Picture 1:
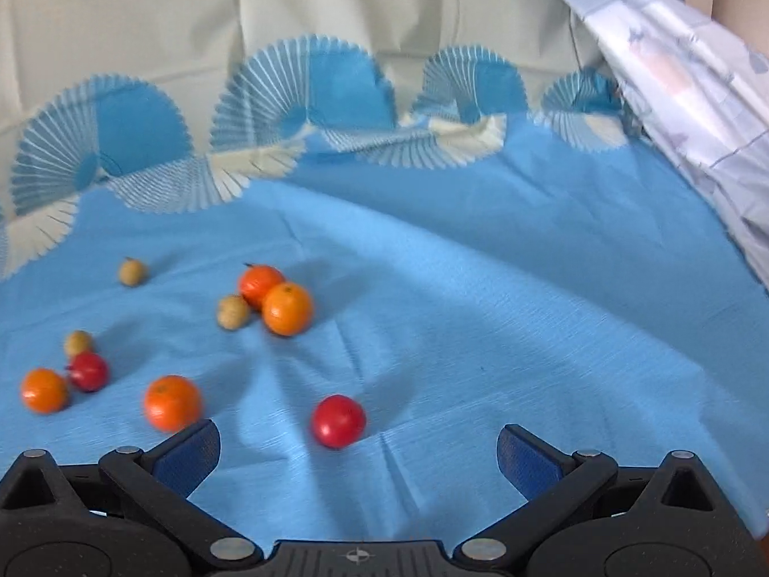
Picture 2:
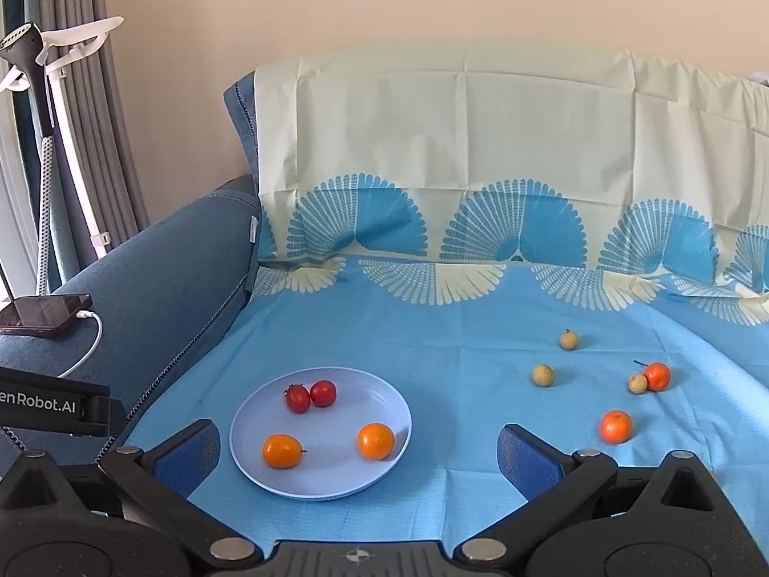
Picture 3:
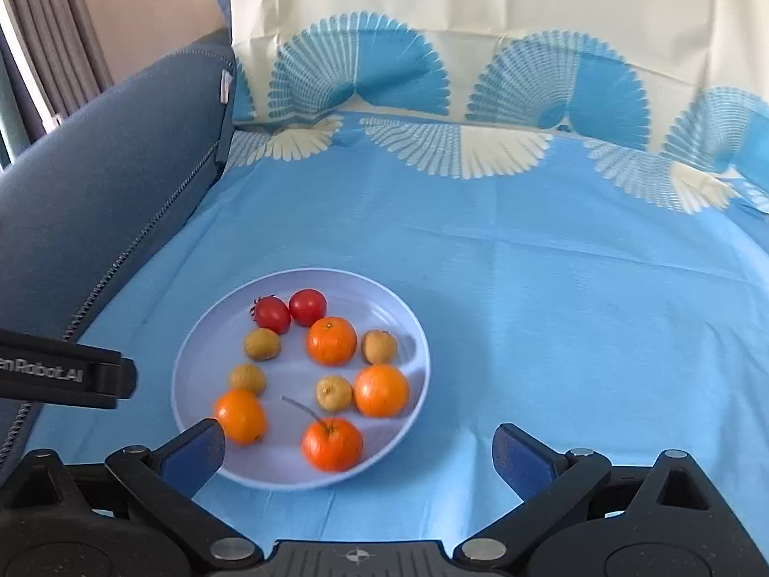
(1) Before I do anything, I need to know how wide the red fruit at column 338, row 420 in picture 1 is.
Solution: 0.031 metres.
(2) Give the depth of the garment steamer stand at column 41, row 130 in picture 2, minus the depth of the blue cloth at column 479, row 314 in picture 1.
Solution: 0.314 metres.
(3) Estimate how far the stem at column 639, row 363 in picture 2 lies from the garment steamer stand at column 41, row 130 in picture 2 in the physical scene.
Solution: 1.144 metres.
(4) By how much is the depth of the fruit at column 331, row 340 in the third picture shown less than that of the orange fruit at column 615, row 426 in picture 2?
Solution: 0.073 metres.
